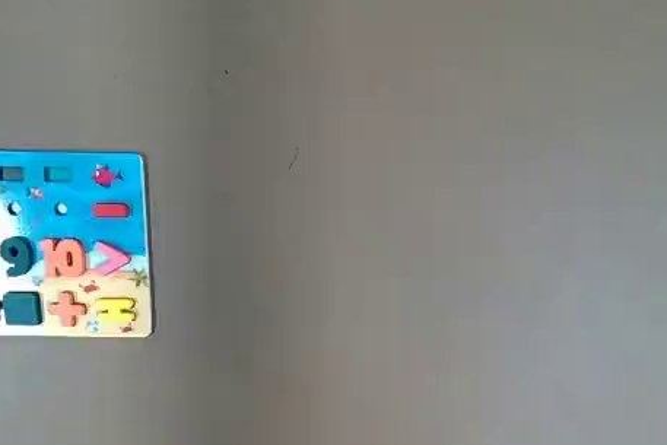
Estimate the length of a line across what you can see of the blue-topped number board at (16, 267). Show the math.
Physical span: about 17.8 cm
Opposite edges: (15, 335), (18, 151)
Apparent span = sqrt((18 - 15)^2 + (335 - 151)^2) = 184 px
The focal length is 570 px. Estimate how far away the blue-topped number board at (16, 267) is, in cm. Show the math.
Distance from the camera = focal length * physical span / apparent span = 570 * 17.8 / 184 = 55.1 cm
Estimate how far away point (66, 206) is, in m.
0.534
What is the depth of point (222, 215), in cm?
54.1
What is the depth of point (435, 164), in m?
0.530
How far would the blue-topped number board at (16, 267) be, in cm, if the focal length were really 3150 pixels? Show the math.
Distance from the camera = focal length * physical span / apparent span = 3150 * 17.8 / 184 = 304.7 cm
